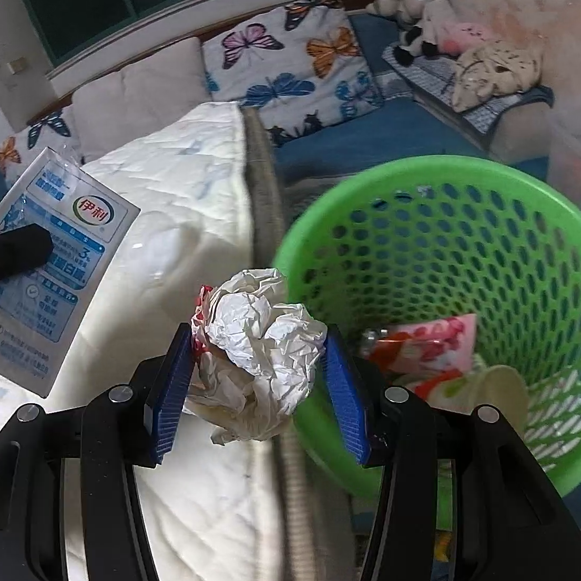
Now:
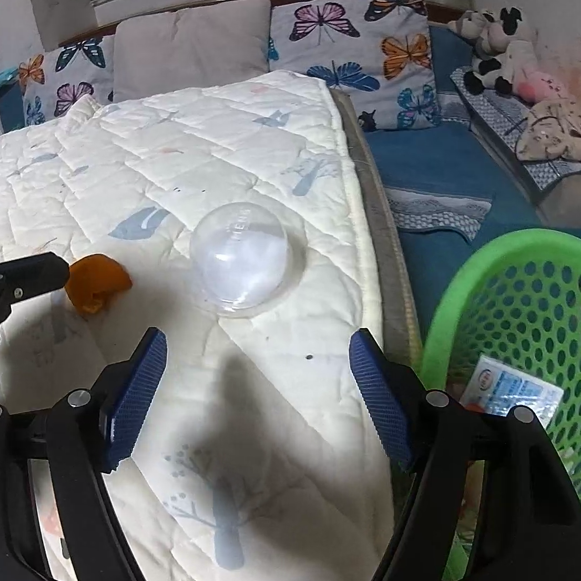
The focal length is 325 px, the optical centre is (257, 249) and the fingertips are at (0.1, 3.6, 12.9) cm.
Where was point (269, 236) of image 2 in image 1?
[170, 231]
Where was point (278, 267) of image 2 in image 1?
[178, 248]
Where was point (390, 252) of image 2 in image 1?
[270, 218]
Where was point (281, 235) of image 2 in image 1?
[178, 228]
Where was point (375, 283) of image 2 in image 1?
[249, 243]
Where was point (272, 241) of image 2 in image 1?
[172, 232]
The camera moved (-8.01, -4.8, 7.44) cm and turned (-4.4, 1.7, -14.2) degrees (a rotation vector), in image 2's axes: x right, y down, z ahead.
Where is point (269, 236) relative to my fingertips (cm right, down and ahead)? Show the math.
In image 1: (170, 231)
Lens distortion: small
Without the rotation = (170, 231) rotated by (4.4, -1.7, 14.2) degrees = (169, 183)
Disparity in x = 169 - 269 = -100 px
Pixels from centre = 169 - 257 = -88 px
Depth = (focal length × move right - pixels from centre × move ahead) / disparity = (325 × (-8.01) - (-88) × 7.44) / (-100) = (-2603.25 - (-654.72)) / (-100) = -1948.53 / (-100) = 19.5 cm
Right of the camera = (x - centre x) × depth / focal length = (269 - 257) × 19.5 / 325 = 0.7 cm
Down from the camera = (y - centre y) × depth / focal length = (236 - 249) × 19.5 / 325 = -0.8 cm
From the fingertips = (right, down, depth) - fingertips = (0.7, -0.8, 19.5) - (0.1, 3.6, 12.9) = (0.6, -4.4, 6.6) cm
Is that point where the fingertips would close? no
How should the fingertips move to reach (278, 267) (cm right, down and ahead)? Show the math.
In image 1: (178, 248)
Lens distortion: small
Without the rotation = (178, 248) rotated by (4.4, -1.7, 14.2) degrees = (173, 202)
Disparity in x = 173 - 278 = -105 px
Pixels from centre = 173 - 257 = -84 px
Depth = (focal length × move right - pixels from centre × move ahead) / disparity = (325 × (-8.01) - (-84) × 7.44) / (-105) = (-2603.25 - (-624.96)) / (-105) = -1978.29 / (-105) = 18.8 cm
Right of the camera = (x - centre x) × depth / focal length = (278 - 257) × 18.8 / 325 = 1.2 cm
Down from the camera = (y - centre y) × depth / focal length = (267 - 249) × 18.8 / 325 = 1.0 cm
From the fingertips = (right, down, depth) - fingertips = (1.2, 1.0, 18.8) - (0.1, 3.6, 12.9) = (1.1, -2.6, 5.9) cm
Is that point where the fingertips would close? no
